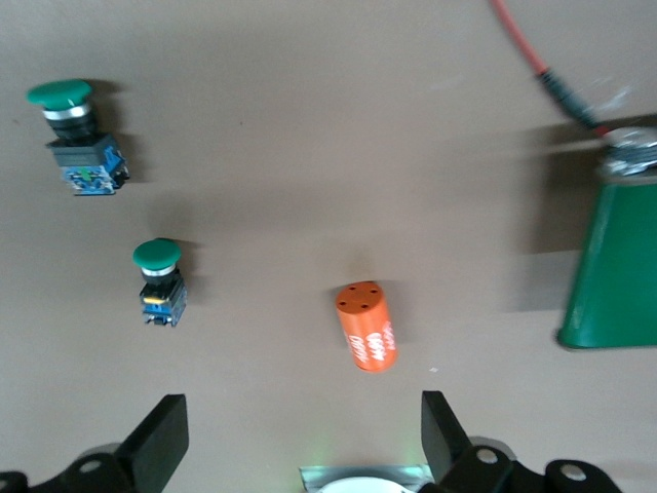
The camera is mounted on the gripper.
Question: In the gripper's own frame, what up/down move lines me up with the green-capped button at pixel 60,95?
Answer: 0.158 metres up

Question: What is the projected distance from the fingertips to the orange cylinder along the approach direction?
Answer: Approx. 0.189 metres

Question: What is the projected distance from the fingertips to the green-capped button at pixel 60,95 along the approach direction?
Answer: Approx. 0.116 metres

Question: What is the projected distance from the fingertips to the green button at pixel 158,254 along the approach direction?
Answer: Approx. 0.184 metres

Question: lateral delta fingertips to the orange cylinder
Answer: 0.037 metres to the right

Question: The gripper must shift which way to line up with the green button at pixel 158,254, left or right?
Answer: Left

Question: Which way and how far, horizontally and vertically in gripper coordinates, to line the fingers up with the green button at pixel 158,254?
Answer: 0.140 metres to the left, 0.044 metres up

